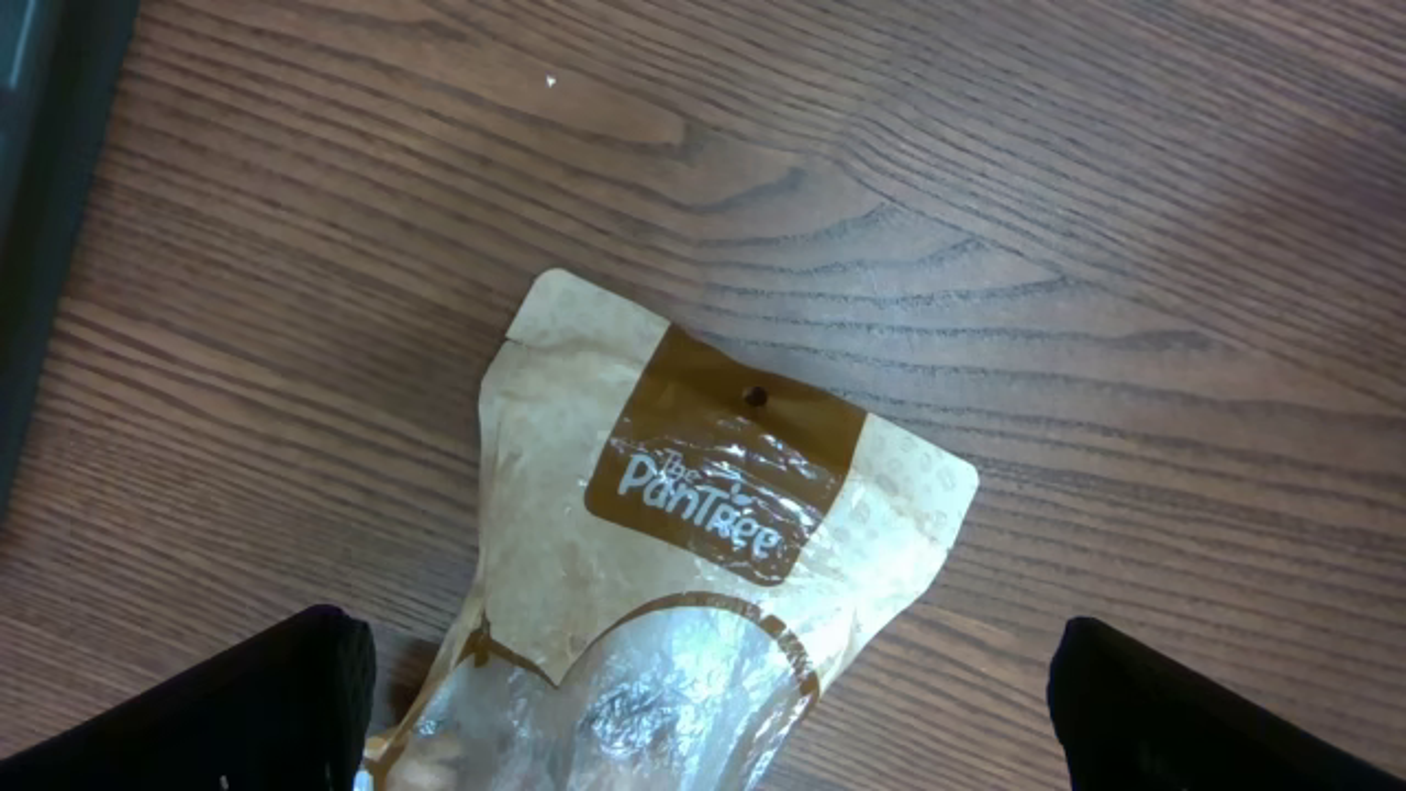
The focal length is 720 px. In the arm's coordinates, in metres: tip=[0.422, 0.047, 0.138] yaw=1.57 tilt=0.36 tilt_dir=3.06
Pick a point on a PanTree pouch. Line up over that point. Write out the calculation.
PanTree pouch: at (719, 517)
Where the gripper would land: (692, 471)
Offset right in the image ≈ 0.008 m
Offset up in the image ≈ -0.014 m
Image right, in the arm's axes = (cos(yaw), sin(yaw)) = (cos(1.57), sin(1.57)) = (0.001, 1.000)
Image up, in the arm's axes = (-sin(yaw), cos(yaw)) = (-1.000, 0.001)
Move = offset right * image right + offset up * image up = 0.008 * (0.001, 1.000) + (-0.014) * (-1.000, 0.001) = (0.014, 0.008) m
Goal = tip + move = (0.422, 0.047) + (0.014, 0.008) = (0.436, 0.055) m
Distance to move = sqrt(0.014^2 + 0.008^2) = 0.016 m
Lined up before the move (within 0.02 m)? 0.016 < 0.02, so yes
